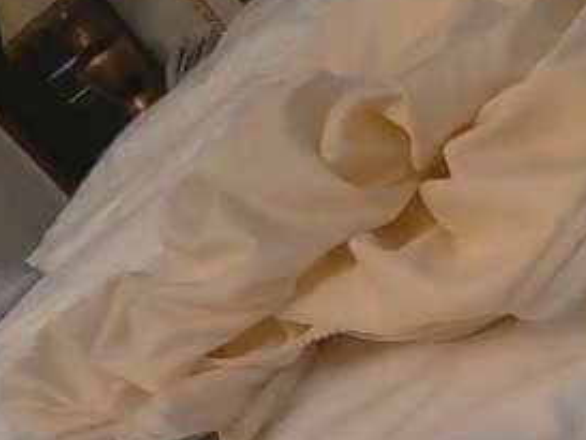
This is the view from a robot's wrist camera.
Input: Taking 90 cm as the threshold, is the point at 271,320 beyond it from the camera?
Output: Nope
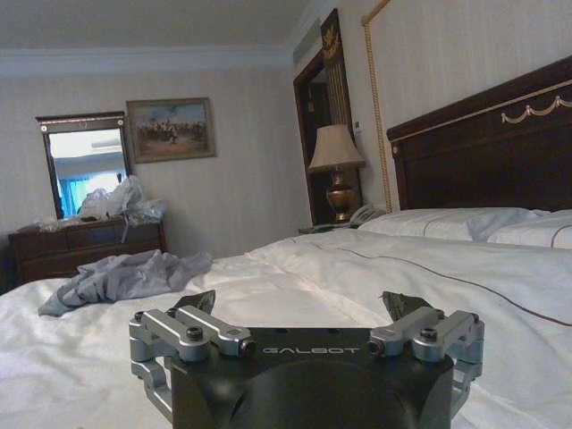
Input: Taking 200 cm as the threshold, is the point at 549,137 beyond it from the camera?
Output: Nope
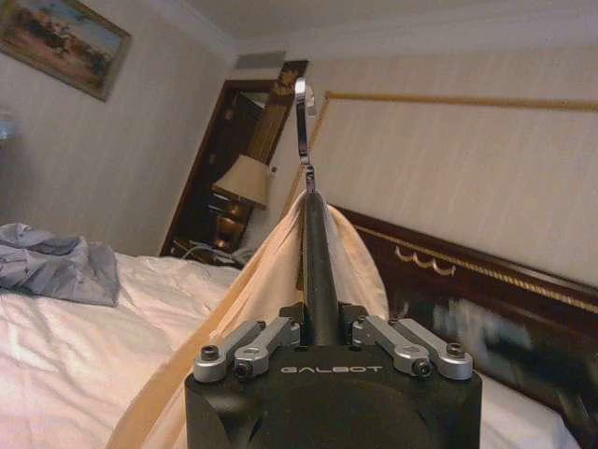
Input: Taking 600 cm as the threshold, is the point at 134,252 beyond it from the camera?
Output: Nope
